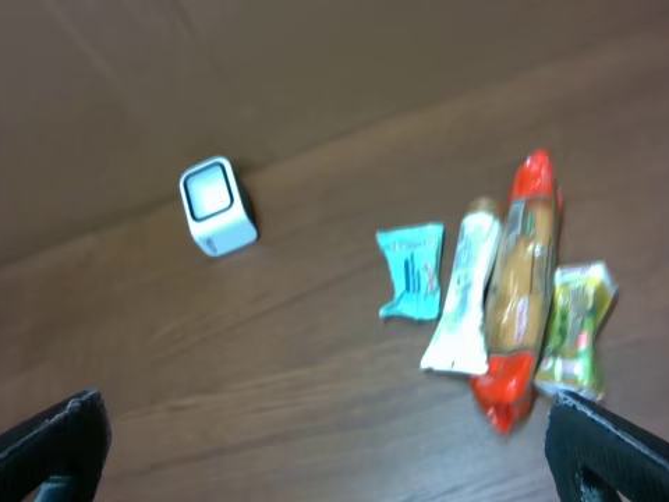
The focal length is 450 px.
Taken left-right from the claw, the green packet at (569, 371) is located 21.8 centimetres to the right.
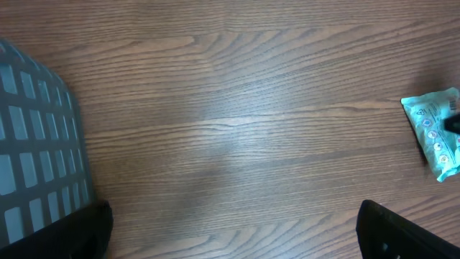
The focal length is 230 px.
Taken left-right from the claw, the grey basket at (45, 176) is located 15.8 centimetres to the left.
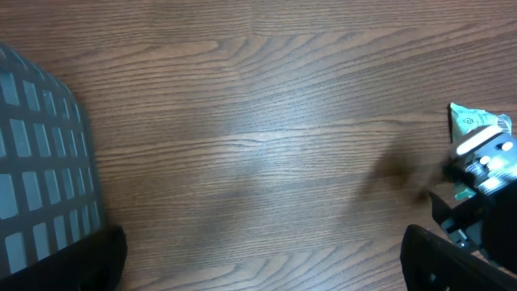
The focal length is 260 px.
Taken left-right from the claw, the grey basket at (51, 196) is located 15.8 centimetres to the left.
